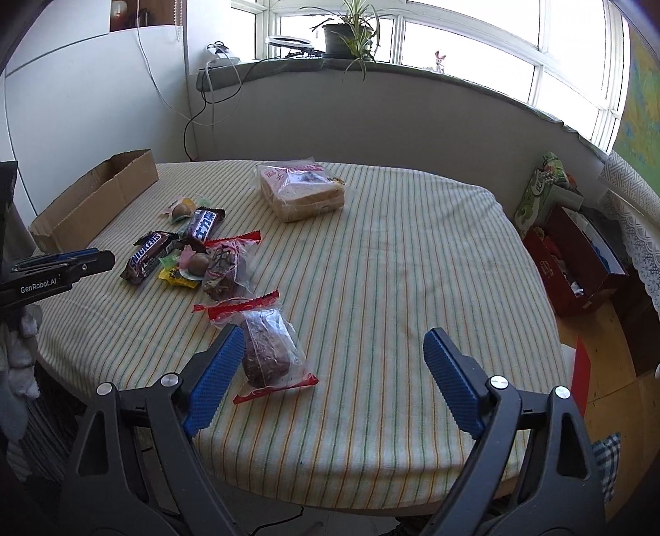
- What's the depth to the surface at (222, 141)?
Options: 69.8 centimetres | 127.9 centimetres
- 69.8 centimetres
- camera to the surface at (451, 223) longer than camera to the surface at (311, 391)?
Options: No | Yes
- Yes
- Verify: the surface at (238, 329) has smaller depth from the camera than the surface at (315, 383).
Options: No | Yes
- Yes
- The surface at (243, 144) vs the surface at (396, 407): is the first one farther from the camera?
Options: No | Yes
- Yes
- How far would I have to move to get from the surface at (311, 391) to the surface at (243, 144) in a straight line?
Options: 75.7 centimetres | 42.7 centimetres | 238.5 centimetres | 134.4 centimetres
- 75.7 centimetres
